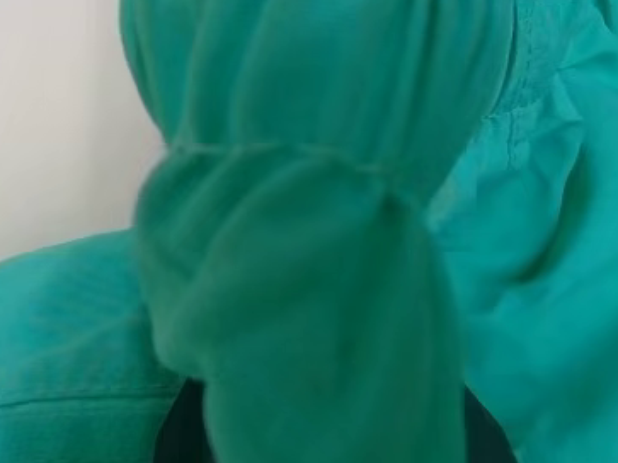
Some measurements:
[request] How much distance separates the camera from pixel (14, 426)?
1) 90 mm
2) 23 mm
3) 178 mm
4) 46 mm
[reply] 1
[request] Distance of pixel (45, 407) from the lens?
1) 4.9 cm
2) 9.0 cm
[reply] 2
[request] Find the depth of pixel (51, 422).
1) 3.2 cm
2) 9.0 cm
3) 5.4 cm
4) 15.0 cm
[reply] 2
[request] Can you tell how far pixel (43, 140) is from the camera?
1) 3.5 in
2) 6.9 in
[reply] 2
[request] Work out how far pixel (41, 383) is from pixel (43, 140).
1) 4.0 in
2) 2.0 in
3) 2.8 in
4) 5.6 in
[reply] 1
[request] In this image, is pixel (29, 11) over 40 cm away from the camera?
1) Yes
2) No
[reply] 2
